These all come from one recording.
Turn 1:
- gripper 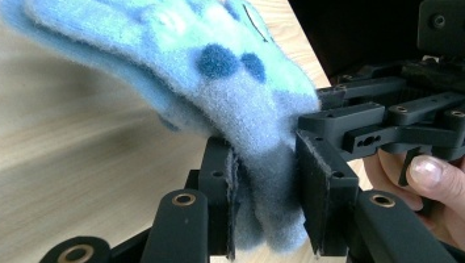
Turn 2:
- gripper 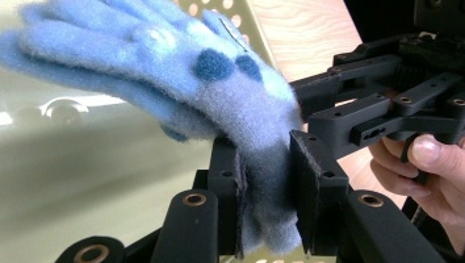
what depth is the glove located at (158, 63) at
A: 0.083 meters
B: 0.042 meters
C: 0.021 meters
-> A: 0.083 meters
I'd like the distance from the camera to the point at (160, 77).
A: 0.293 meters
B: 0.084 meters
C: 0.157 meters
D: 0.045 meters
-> B: 0.084 meters
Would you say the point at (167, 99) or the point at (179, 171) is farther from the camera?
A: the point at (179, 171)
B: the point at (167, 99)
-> A: the point at (179, 171)
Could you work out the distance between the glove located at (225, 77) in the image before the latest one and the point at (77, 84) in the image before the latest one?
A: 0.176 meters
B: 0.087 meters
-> B: 0.087 meters
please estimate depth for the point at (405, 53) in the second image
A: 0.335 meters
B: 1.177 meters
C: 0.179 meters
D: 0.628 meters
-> C: 0.179 meters
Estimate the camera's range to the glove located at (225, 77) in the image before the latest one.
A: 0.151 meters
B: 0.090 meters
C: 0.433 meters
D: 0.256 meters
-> B: 0.090 meters
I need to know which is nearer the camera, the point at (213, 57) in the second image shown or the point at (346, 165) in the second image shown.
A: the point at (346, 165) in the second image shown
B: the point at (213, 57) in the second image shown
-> B: the point at (213, 57) in the second image shown
